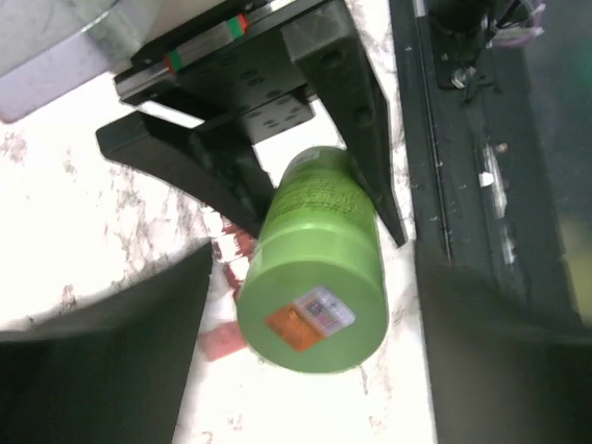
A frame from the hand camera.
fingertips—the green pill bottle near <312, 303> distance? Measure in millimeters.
25 millimeters
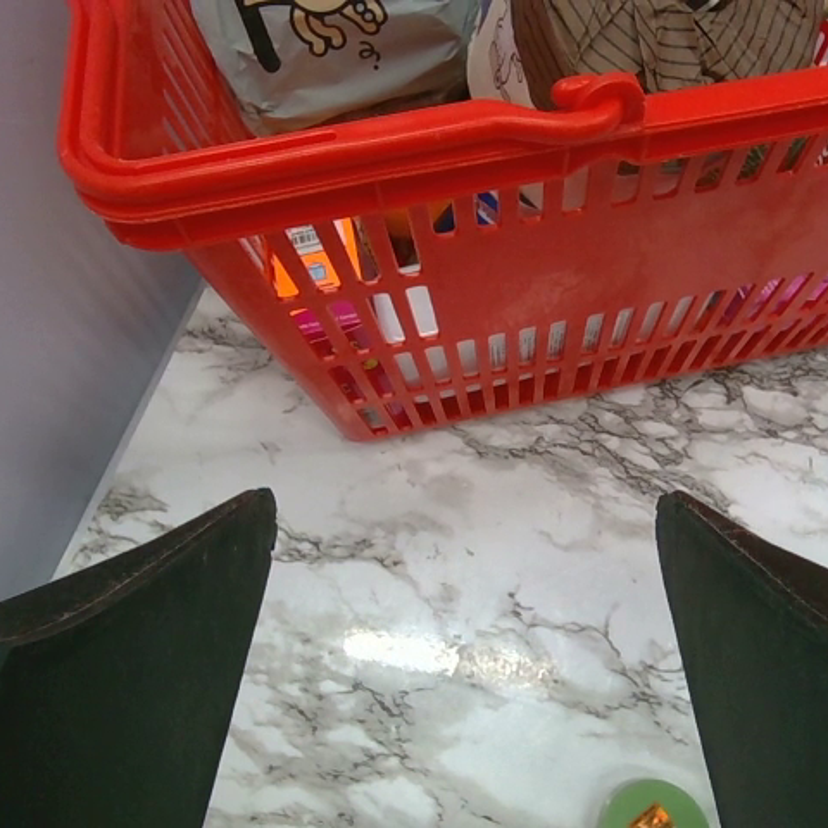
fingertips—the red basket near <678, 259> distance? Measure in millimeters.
182 millimeters
